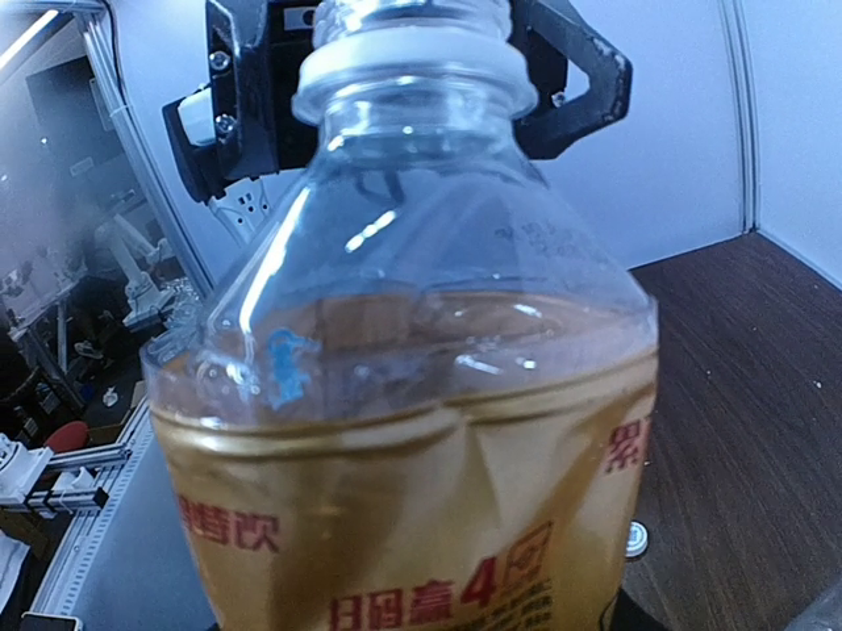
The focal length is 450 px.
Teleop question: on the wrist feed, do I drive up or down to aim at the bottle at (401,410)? up
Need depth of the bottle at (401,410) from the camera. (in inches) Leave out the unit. 1.8
